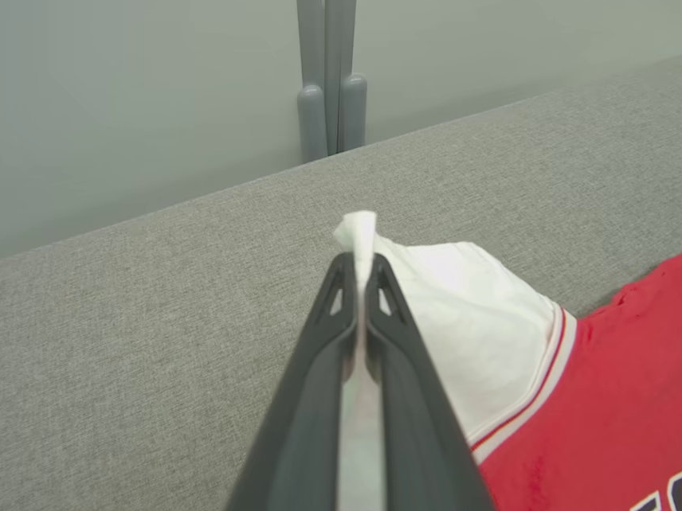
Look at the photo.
Operator: The grey post at (325, 67) closer than pixel (131, 372)? (Y/N)
Robot: N
Operator: How far do you reckon the grey post at (325, 67) is from pixel (90, 212) (cm)?
Robot: 39.1 centimeters
Operator: Where along the depth axis is pixel (248, 314), counting from the camera (cm)?
Robot: 21.9 centimeters
Operator: depth of pixel (28, 306) relative to pixel (233, 436), how much more
I need it in cm.
Robot: 4.1 centimeters
